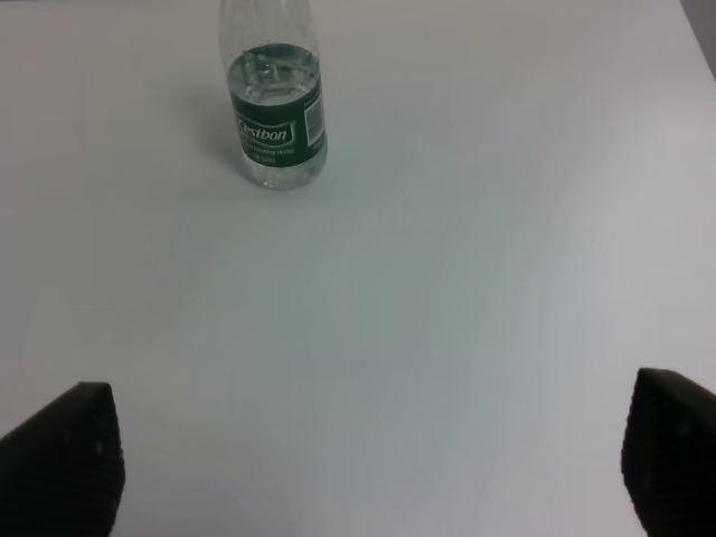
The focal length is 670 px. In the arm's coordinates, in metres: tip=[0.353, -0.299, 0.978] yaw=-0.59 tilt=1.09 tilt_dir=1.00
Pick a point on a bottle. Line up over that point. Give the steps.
Bottle: pixel (274, 124)
Going straight down, the gripper lands: below the image
Offset right in the image ~ -0.059 m
Offset up in the image ~ 0.287 m
Image right, in the arm's axes = (cos(yaw), sin(yaw)) = (cos(-0.59), sin(-0.59)) = (0.831, -0.556)
Image up, in the arm's axes = (-sin(yaw), cos(yaw)) = (0.556, 0.831)
Move = offset right * image right + offset up * image up = -0.059 * (0.831, -0.556) + 0.287 * (0.556, 0.831) = (0.111, 0.271) m
Goal = tip + move = (0.353, -0.299) + (0.111, 0.271) = (0.464, -0.028) m
Length of the move = sqrt(0.111**2 + 0.271**2) = 0.293 m
Lined up before moving (within 0.02 m)? 0.293 >= 0.02, so no
